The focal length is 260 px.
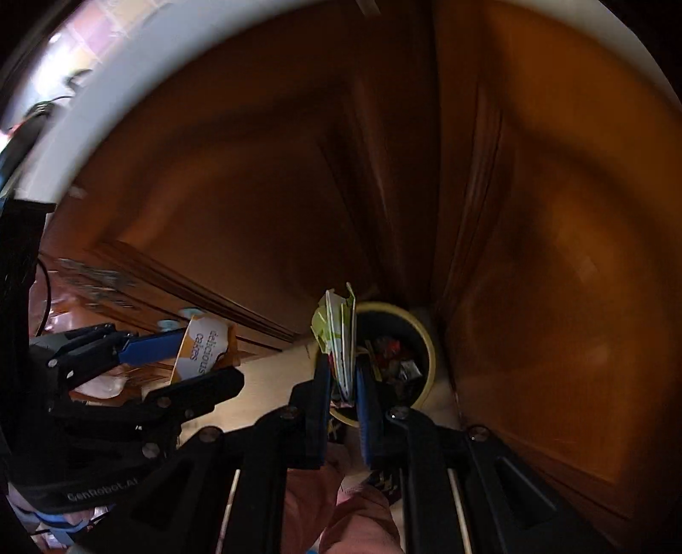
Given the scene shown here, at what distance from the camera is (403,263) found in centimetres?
39.7

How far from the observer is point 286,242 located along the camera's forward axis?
0.929 ft

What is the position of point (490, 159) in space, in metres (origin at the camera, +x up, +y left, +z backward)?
(0.081, -0.091, -0.126)

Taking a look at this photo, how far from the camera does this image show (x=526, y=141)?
8.4cm

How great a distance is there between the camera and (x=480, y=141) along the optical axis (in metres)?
0.13

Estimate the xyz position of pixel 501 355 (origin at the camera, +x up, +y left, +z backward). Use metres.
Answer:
(-0.061, -0.154, -0.213)

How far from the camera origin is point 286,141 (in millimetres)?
163

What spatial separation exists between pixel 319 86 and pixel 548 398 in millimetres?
252

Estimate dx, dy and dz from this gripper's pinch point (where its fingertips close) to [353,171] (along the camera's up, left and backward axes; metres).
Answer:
(0.140, -0.009, -0.079)

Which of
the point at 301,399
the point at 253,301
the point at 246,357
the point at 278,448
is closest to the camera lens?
the point at 278,448

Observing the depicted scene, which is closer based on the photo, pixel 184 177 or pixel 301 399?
pixel 301 399

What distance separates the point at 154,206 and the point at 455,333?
449mm

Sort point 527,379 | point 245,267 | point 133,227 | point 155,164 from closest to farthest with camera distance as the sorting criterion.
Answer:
point 155,164 < point 527,379 < point 133,227 < point 245,267

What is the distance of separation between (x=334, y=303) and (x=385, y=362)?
525 millimetres

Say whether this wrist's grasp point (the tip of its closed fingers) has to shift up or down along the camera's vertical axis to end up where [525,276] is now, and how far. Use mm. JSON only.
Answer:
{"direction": "up", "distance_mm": 46}

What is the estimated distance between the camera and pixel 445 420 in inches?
22.21

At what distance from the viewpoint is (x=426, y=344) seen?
45.1cm

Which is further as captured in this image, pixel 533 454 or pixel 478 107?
pixel 533 454

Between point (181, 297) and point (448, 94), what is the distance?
1.237ft

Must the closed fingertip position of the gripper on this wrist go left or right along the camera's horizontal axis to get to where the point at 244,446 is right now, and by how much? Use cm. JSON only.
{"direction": "left", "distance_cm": 3.0}

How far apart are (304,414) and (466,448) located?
0.05m

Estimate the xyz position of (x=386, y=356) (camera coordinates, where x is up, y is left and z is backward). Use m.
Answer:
(-0.157, -0.107, -0.613)

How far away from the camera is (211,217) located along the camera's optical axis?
21.0 cm

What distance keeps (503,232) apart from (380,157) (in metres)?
0.12

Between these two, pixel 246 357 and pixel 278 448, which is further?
pixel 246 357

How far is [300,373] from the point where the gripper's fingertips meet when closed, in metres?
0.66

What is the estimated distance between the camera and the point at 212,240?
9.54 inches
